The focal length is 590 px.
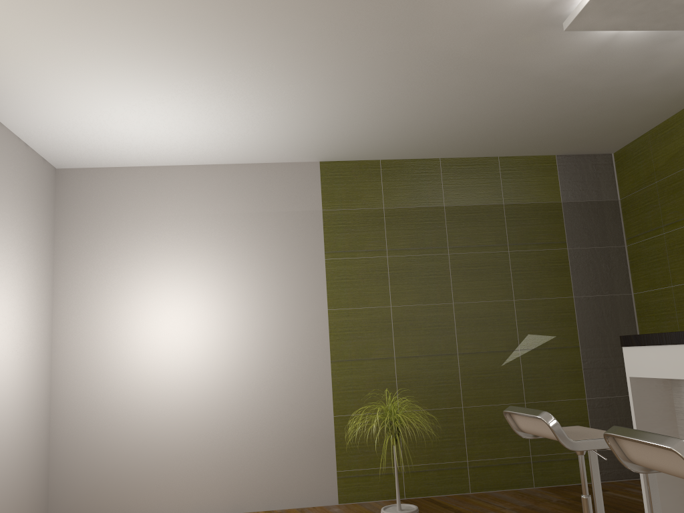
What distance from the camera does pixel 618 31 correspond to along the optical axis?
3197 mm

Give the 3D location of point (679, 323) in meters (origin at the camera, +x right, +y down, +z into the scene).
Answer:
(2.55, 0.51, 4.48)

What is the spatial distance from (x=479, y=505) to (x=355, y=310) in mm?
1710

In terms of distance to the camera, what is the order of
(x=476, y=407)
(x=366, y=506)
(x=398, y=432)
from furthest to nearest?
1. (x=476, y=407)
2. (x=366, y=506)
3. (x=398, y=432)

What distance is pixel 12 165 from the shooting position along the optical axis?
401 cm

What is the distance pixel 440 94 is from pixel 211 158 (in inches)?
76.9

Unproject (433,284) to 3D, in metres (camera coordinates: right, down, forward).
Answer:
(0.76, 0.23, 4.91)

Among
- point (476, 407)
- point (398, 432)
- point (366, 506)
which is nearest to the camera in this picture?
point (398, 432)

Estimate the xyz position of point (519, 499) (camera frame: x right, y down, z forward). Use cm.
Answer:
(131, 180, 439)

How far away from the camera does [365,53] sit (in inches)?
129

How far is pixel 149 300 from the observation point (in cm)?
468

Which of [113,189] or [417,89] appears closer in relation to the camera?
[417,89]

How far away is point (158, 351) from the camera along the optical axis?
462cm

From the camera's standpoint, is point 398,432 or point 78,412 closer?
point 398,432

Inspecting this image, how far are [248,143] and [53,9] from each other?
1.93 m

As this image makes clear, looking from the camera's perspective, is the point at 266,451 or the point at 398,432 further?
the point at 266,451

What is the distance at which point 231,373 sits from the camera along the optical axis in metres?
4.64

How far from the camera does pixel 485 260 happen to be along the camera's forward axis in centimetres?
499

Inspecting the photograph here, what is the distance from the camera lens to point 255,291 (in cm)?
477

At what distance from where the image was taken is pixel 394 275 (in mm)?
4896

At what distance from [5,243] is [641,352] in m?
3.78

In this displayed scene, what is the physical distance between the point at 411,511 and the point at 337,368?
1.47 m

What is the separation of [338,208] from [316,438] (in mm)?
1862
